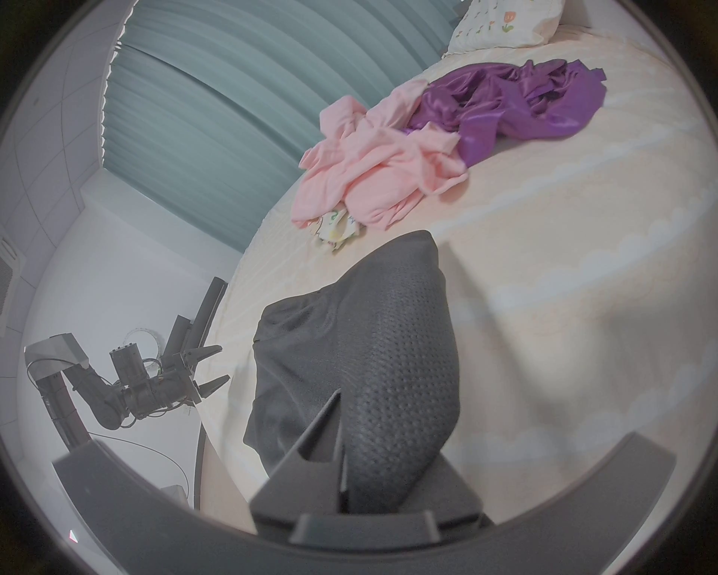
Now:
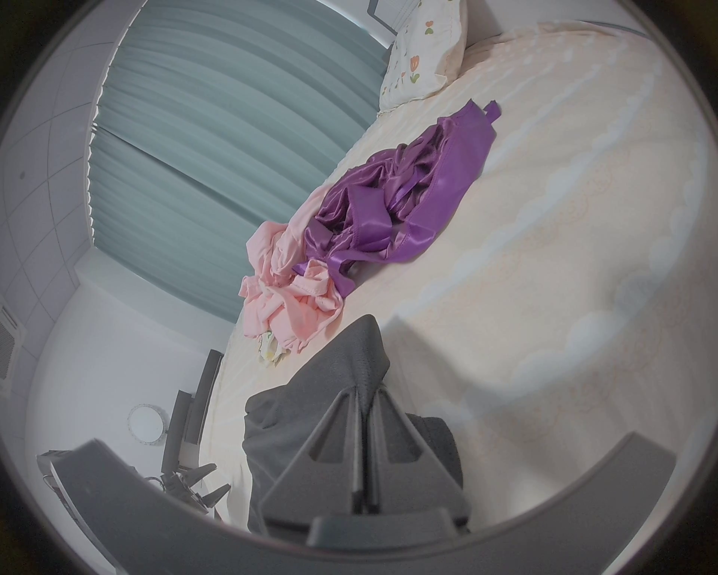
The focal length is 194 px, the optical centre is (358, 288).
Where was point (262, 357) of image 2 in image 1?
[323, 239]
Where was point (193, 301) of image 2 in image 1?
[203, 226]
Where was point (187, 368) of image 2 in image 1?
[190, 295]
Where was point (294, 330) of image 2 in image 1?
[423, 174]
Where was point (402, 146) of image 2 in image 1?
[531, 62]
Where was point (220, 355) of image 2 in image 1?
[224, 283]
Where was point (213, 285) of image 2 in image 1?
[227, 211]
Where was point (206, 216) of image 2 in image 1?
[230, 134]
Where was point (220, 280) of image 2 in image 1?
[235, 205]
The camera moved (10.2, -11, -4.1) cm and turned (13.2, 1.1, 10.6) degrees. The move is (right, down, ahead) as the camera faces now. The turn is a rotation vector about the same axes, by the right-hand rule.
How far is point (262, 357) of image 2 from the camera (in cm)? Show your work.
In image 1: (323, 239)
Lens distortion: too large to triangulate
Depth by eye ~ 30.1 cm
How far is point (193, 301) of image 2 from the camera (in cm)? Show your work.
In image 1: (203, 226)
Lens distortion: too large to triangulate
Depth by eye ~ 213.9 cm
